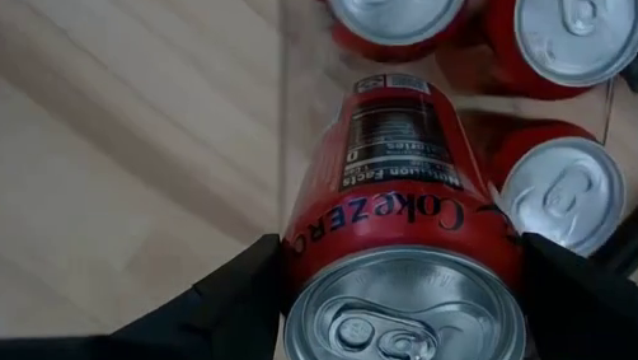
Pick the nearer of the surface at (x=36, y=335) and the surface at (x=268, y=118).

That would be the surface at (x=268, y=118).

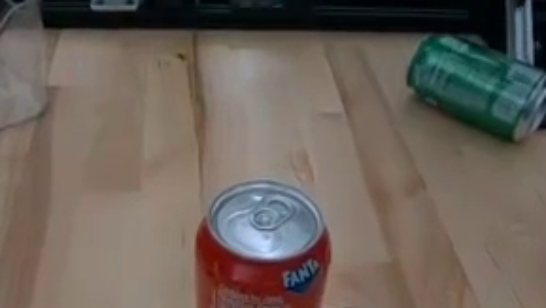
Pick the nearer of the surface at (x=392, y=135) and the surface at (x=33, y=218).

That would be the surface at (x=33, y=218).

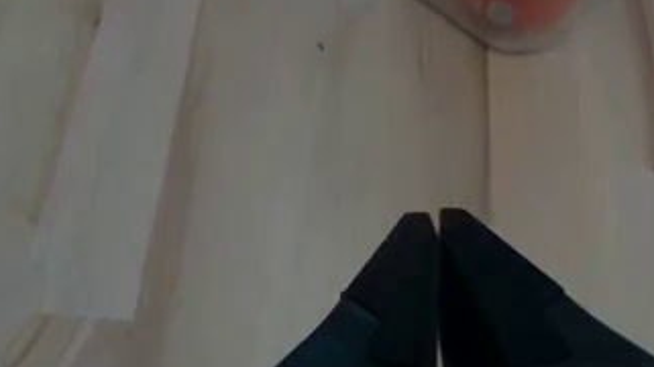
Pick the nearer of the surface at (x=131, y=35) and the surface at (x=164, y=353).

That would be the surface at (x=164, y=353).

